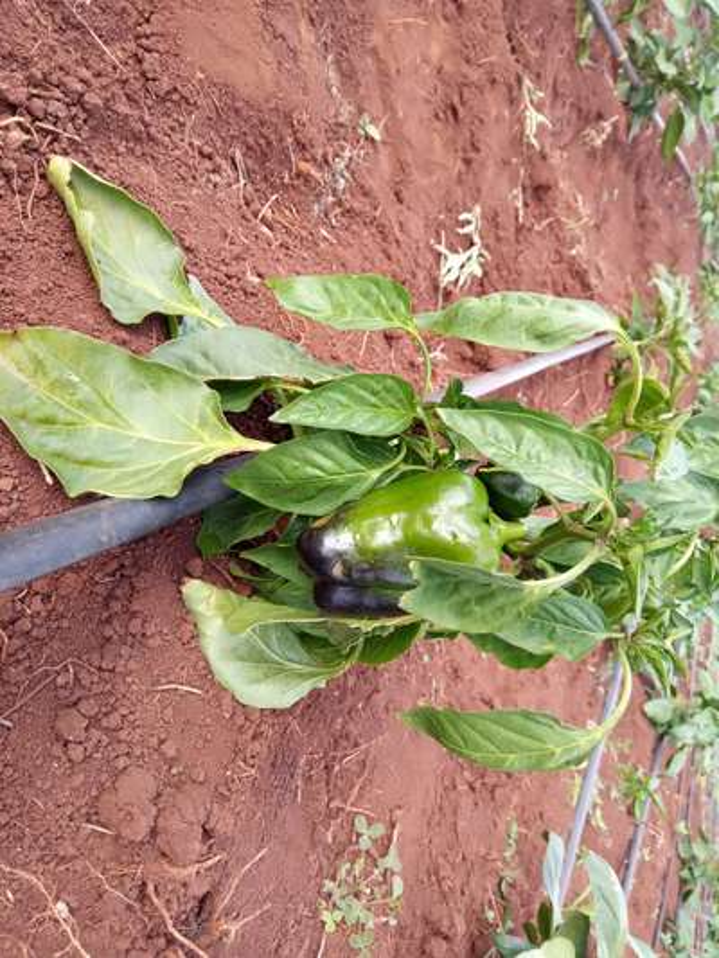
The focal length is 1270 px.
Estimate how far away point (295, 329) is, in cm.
68.0
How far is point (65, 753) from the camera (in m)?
0.569
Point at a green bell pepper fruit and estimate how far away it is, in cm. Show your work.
Pixel: (401, 538)
Edges: (310, 572), (488, 507)
Size in the image = √((488 − 310)² + (572 − 507)²) = 189 px
True size ≈ 8.3 cm
Distance = focal length × true size ÷ size in the image = 1270 × 8.3 ÷ 189 = 55.8 cm
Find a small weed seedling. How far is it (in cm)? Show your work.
Pixel: (464, 257)
Edges: (441, 304), (479, 205)
Size in the image = √((479 − 441)² + (304 − 205)²) = 106 px
True size ≈ 7.1 cm
Distance = focal length × true size ÷ size in the image = 1270 × 7.1 ÷ 106 = 85.1 cm
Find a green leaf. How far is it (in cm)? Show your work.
Pixel: (520, 320)
Edges: (417, 320), (619, 324)
Size in the image = √((619 − 417)² + (324 − 320)²) = 202 px
True size ≈ 9.0 cm
Distance = focal length × true size ÷ size in the image = 1270 × 9.0 ÷ 202 = 56.6 cm
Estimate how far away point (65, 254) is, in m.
0.574
